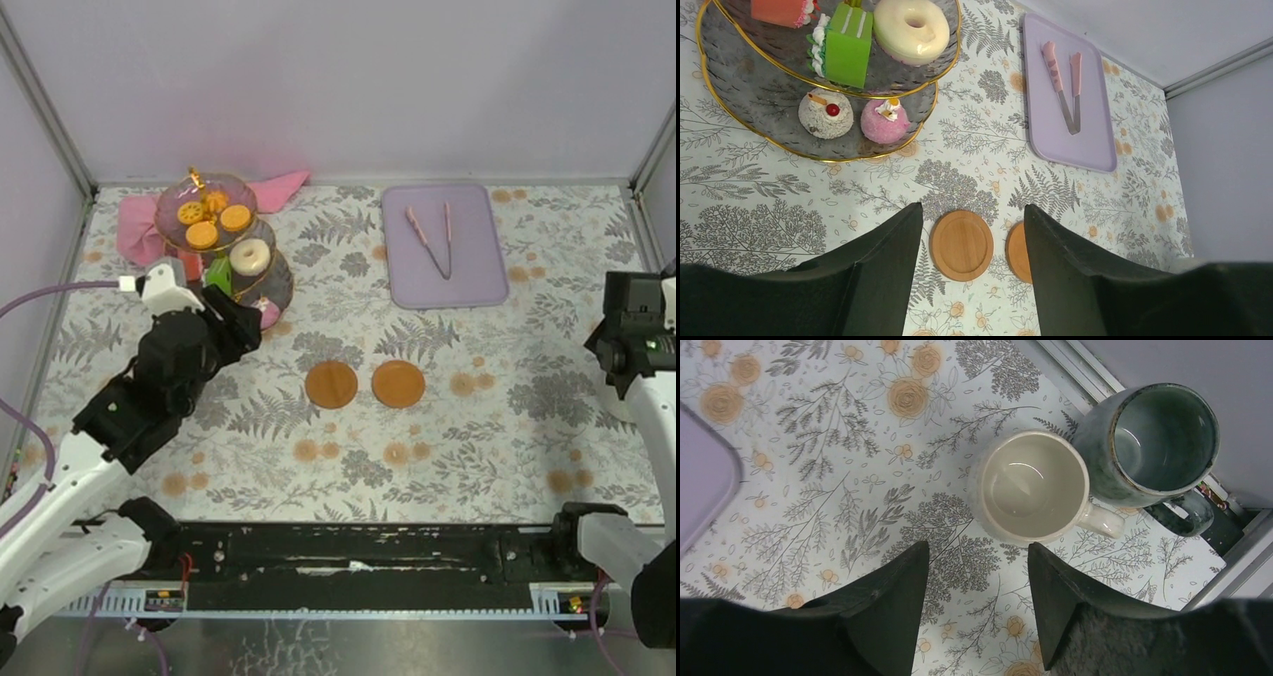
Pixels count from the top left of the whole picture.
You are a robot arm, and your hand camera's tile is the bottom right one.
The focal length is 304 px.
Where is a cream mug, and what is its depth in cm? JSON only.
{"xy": [1032, 489], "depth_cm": 29.2}
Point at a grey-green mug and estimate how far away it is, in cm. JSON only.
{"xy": [1156, 437], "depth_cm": 26.9}
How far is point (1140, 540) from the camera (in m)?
0.300
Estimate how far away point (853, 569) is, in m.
0.298
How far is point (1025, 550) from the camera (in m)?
0.299
